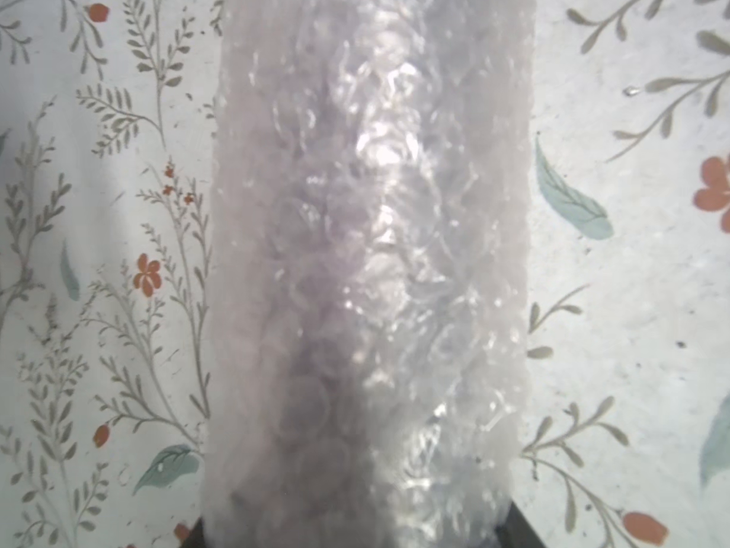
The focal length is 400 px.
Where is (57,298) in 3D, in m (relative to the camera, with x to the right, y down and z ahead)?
(-0.118, 0.009, 0.154)

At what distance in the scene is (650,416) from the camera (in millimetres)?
102

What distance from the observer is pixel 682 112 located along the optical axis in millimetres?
101

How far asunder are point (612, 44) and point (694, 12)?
0.019 m

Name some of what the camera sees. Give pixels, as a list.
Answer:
- bottle [319, 391]

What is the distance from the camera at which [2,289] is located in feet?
0.529

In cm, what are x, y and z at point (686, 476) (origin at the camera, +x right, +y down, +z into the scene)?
(8.1, 4.8, 9.9)

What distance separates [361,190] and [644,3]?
10.0cm

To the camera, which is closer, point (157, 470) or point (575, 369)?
point (575, 369)

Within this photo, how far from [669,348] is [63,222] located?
0.203 meters

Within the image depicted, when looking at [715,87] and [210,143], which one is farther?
[210,143]

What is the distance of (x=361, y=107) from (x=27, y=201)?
6.41 inches

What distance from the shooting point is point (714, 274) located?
0.098 m

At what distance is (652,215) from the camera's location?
0.335 ft

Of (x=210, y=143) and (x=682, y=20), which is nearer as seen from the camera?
(x=682, y=20)

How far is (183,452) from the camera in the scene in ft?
0.454

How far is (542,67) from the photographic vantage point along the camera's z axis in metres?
0.110

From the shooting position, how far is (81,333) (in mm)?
150
